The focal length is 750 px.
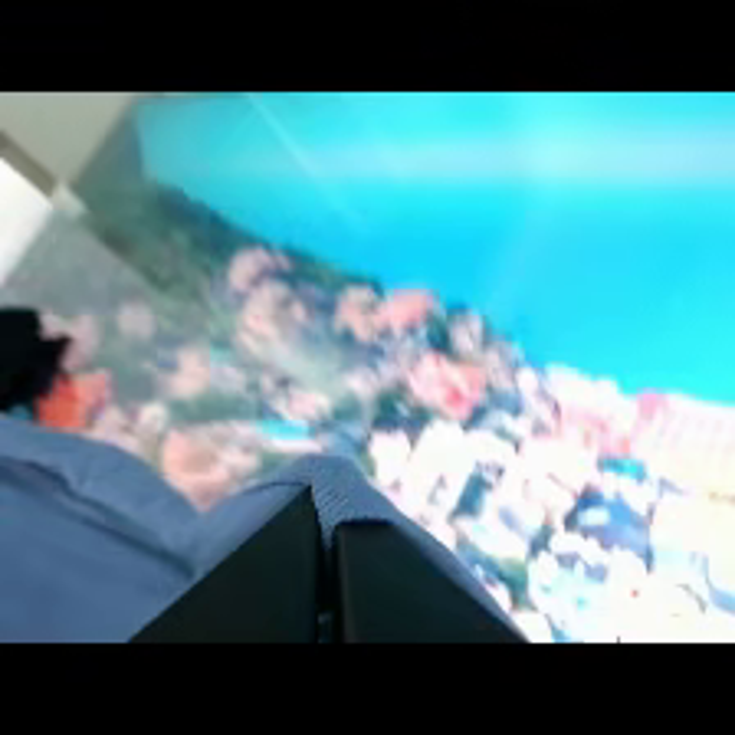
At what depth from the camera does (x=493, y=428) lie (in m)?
0.592

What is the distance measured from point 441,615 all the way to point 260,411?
613 mm

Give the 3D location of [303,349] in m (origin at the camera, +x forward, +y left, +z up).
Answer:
(0.751, 0.016, 0.059)

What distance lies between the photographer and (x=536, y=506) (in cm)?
54.1

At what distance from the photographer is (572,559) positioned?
50.9 cm

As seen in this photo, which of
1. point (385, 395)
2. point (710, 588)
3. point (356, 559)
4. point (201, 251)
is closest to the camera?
point (356, 559)

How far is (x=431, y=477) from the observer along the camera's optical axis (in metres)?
0.598

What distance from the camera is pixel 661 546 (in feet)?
1.594

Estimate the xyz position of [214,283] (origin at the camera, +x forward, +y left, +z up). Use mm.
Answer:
(886, 123, 147)

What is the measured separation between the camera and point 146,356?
882 millimetres

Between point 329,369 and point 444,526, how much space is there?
0.698 feet

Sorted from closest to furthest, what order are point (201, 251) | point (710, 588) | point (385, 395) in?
point (710, 588)
point (385, 395)
point (201, 251)

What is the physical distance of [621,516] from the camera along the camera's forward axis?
508 millimetres

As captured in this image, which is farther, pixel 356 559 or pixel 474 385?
pixel 474 385

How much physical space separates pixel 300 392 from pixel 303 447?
0.211 feet

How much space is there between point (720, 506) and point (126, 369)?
0.641 metres

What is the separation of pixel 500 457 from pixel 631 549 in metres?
0.119

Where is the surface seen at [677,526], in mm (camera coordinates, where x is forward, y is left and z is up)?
(487, -232, -77)

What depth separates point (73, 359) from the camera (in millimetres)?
959

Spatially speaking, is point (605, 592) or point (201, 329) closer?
point (605, 592)

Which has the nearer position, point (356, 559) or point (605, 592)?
point (356, 559)

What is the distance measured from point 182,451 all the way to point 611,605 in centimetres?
44.2

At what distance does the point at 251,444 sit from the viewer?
0.721 m
